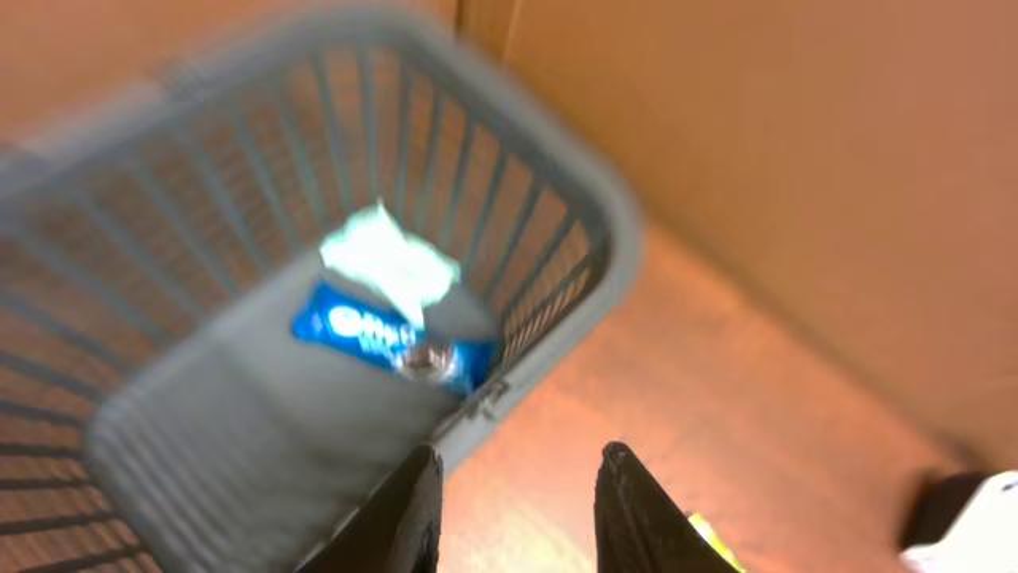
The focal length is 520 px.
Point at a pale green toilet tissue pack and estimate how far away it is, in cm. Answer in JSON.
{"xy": [384, 257], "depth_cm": 54.4}
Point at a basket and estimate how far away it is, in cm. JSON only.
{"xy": [202, 436], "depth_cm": 46.6}
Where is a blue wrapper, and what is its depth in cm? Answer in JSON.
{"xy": [341, 323], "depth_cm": 50.5}
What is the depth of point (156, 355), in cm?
46.4
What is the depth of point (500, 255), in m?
0.475
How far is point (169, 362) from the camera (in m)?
0.477
